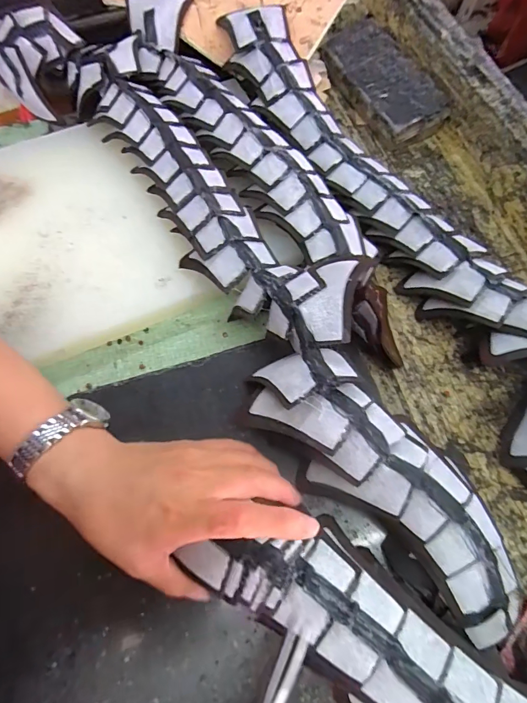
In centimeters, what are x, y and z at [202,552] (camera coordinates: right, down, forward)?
(-3.4, 11.3, 22.6)

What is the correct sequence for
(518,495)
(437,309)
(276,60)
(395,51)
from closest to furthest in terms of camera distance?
(518,495) < (437,309) < (276,60) < (395,51)

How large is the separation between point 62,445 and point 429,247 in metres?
0.335

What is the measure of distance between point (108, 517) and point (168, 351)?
0.167m

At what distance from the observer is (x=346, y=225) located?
36.4 centimetres

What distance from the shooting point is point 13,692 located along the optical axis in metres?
0.244

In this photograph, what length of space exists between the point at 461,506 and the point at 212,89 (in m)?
0.427

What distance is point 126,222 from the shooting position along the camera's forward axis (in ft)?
1.276

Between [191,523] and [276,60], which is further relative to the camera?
[276,60]

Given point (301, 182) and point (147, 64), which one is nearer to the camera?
point (301, 182)

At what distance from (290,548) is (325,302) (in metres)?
0.156

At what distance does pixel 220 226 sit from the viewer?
33.6 centimetres

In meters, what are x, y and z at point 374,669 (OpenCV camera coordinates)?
(0.061, 0.175, 0.221)

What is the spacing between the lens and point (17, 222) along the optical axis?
386 mm

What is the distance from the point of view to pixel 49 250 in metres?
0.372

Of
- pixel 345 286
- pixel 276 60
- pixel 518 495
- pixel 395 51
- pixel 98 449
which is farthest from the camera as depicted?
pixel 395 51

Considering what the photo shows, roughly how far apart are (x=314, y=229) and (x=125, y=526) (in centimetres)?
27.1

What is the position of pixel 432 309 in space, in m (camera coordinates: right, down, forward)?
(0.156, -0.038, 0.369)

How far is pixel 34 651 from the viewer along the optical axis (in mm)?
252

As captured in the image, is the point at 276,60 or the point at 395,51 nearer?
the point at 276,60

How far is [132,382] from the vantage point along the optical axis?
0.319 meters

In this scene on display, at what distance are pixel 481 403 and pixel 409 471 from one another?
143mm

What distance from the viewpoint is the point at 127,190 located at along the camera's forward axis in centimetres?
40.1
